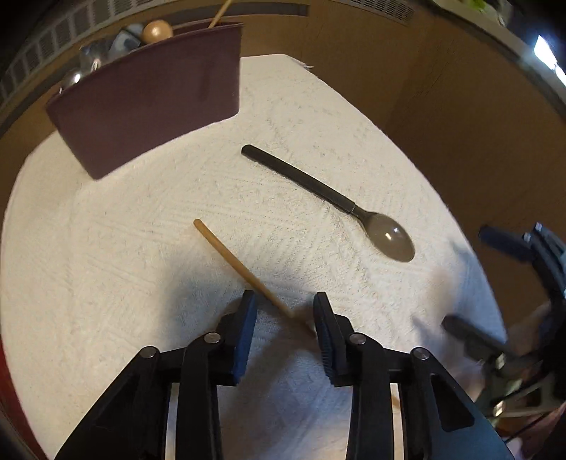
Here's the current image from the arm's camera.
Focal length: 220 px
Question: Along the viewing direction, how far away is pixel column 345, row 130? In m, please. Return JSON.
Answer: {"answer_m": 0.209}

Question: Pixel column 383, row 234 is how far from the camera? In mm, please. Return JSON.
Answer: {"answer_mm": 150}

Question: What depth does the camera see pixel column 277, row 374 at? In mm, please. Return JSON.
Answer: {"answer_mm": 109}

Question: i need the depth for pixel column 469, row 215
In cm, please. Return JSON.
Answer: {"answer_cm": 50.8}

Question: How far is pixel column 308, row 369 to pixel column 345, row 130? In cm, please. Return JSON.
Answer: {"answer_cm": 22.4}

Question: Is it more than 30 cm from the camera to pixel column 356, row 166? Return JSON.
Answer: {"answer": false}

